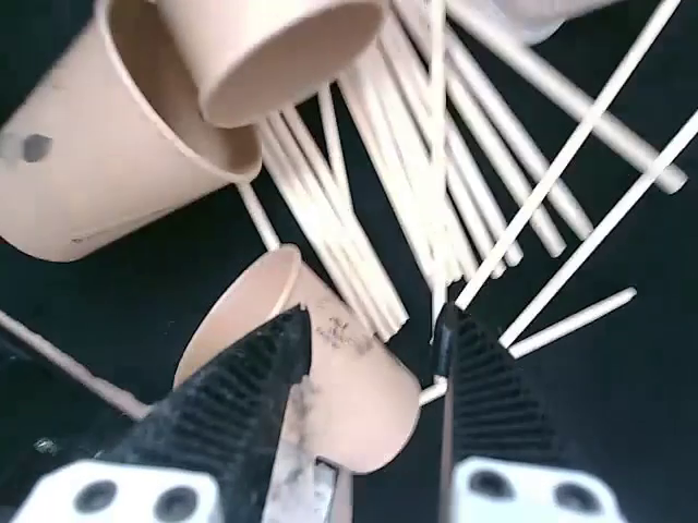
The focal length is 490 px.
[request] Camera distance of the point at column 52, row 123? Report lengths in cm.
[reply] Close to 16.4 cm.
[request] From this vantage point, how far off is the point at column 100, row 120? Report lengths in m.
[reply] The camera is 0.155 m from the point at column 100, row 120.
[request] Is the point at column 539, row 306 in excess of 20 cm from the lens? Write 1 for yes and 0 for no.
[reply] 1
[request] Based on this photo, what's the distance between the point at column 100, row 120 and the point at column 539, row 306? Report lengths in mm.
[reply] It comes to 202 mm.
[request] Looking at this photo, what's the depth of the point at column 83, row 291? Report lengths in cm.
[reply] It's about 24.2 cm away.
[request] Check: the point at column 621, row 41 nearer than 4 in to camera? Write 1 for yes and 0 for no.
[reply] 0
